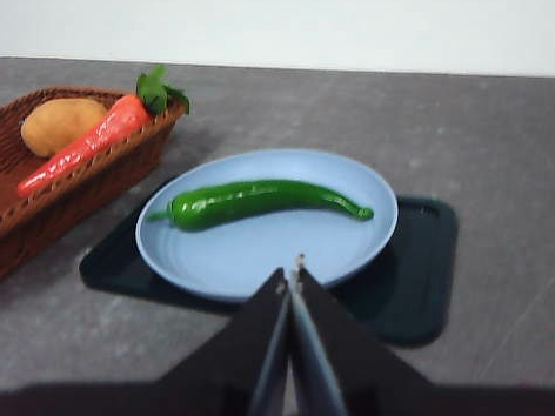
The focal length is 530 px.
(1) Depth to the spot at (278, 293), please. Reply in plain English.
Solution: From the lens, the spot at (278, 293) is about 113 mm away.
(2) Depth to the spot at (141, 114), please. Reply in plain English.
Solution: From the lens, the spot at (141, 114) is about 513 mm away.
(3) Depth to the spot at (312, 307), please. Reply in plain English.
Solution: From the lens, the spot at (312, 307) is about 107 mm away.
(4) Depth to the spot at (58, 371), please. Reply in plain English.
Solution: From the lens, the spot at (58, 371) is about 333 mm away.
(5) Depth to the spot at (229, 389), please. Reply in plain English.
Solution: From the lens, the spot at (229, 389) is about 64 mm away.
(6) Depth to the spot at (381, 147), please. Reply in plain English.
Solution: From the lens, the spot at (381, 147) is about 552 mm away.
